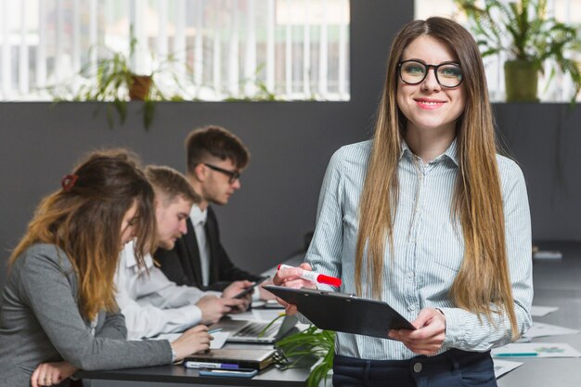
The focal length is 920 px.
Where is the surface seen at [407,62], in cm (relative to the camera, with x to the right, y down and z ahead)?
(23, -26, 184)

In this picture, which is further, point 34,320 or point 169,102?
point 169,102

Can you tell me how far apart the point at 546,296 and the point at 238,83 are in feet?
9.46

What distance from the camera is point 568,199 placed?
5.82m

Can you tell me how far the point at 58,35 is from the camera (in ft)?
20.7

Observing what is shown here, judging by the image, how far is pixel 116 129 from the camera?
607 centimetres

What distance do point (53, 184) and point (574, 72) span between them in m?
3.43

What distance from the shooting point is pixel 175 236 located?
3863 millimetres

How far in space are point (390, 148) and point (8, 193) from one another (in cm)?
473

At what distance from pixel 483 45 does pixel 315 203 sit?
1466 millimetres

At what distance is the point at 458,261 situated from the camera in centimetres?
179

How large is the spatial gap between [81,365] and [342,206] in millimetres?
1030

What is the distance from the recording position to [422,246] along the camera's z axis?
71.1 inches

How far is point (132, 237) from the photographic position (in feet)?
9.08

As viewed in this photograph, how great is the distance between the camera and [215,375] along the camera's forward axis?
2.54 meters

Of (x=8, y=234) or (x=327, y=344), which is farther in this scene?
(x=8, y=234)

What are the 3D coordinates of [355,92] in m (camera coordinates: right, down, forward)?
(0.41, -0.64, 5.84)

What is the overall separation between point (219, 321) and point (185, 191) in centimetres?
60

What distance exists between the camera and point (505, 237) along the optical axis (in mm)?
1809

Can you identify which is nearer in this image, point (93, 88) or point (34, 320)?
point (34, 320)

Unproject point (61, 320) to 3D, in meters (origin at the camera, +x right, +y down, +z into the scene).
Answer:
(-0.62, 0.35, 2.50)
